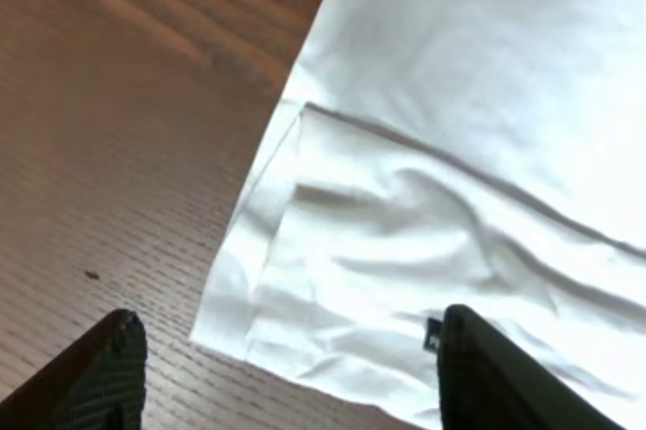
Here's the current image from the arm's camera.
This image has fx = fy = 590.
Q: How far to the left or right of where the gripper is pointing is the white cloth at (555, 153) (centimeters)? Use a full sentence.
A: The left/right gap between the gripper fingers and the white cloth at (555, 153) measures 11.8 cm to the right.
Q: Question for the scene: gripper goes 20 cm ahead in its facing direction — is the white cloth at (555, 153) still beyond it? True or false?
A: false
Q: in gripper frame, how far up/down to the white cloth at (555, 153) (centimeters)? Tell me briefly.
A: Go 4.6 cm down.
